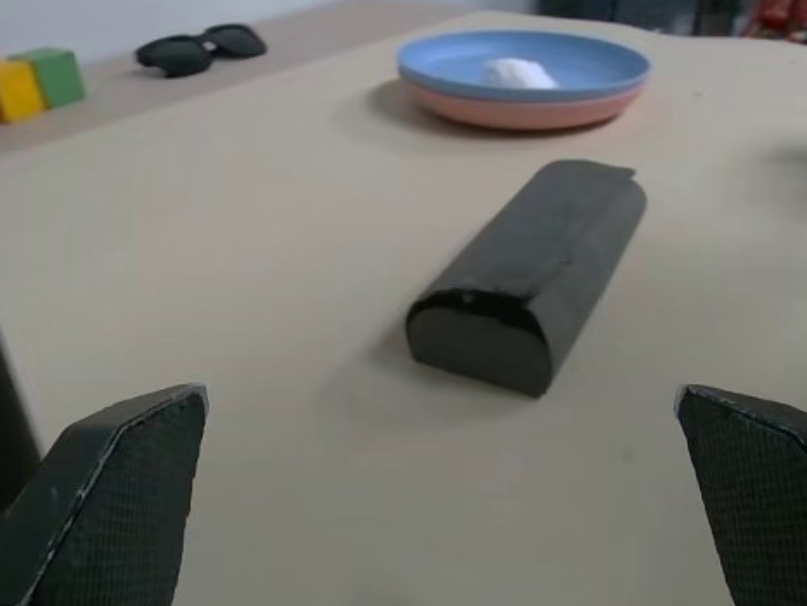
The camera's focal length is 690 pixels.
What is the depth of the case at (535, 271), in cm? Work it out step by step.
Actual size ≈ 5.7 cm
Opposite edges: (474, 236), (594, 305)
Size in pixels = √((594 - 474)² + (305 - 236)²) = 138 px
Distance = focal length × actual size / size in pixels = 690 × 5.7 / 138 = 28.5 cm
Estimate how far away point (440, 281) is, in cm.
26.5
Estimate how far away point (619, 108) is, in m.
0.482
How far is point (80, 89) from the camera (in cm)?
60.9
